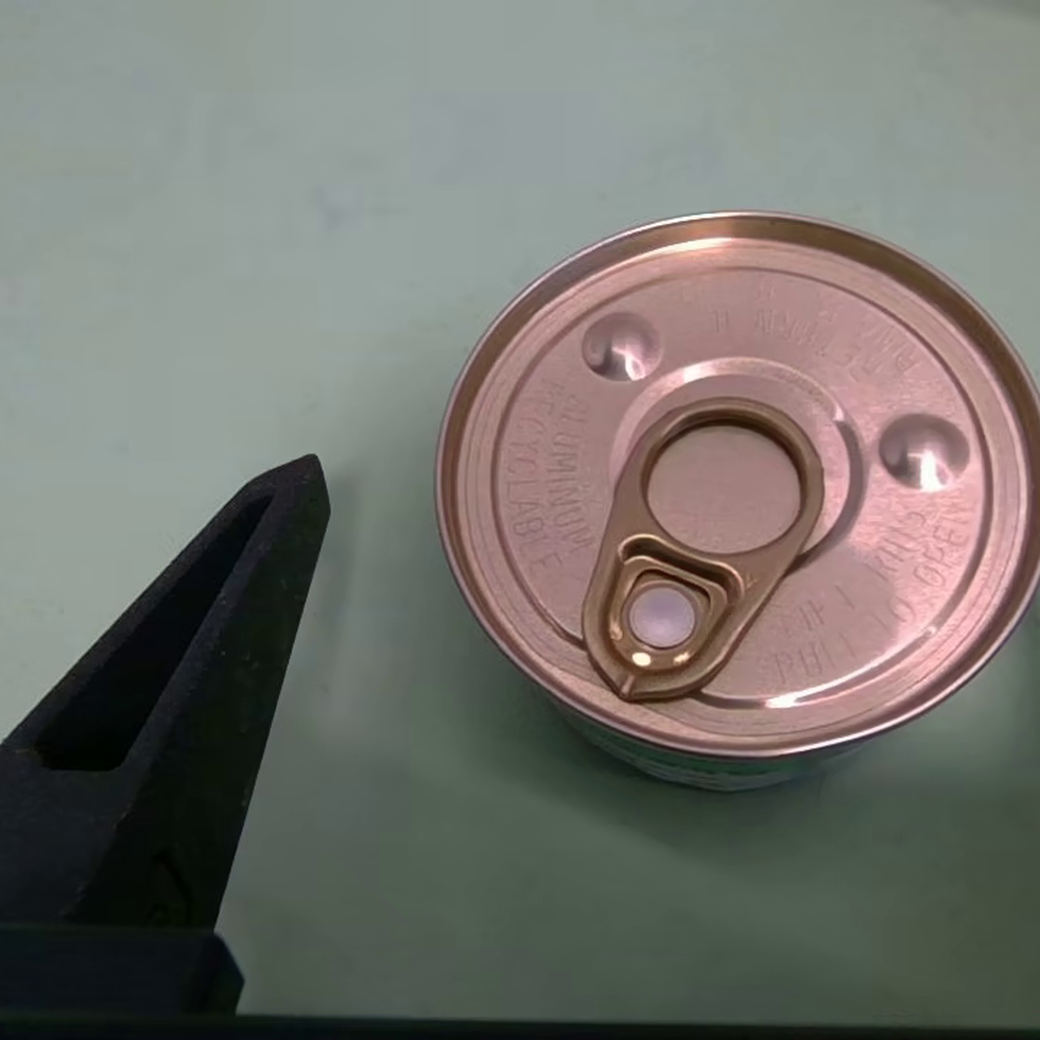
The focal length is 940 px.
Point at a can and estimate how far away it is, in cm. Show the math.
Location: (746, 460)
Edges: (477, 619), (1013, 351)
Size in the image = √((1013 − 477)² + (619 − 351)²) = 599 px
Real size ≈ 6.5 cm
Depth = focal length × real size / size in the image = 940 × 6.5 / 599 = 10.2 cm
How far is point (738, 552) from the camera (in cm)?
9.9
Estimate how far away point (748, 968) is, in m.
0.114
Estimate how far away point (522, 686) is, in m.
0.131
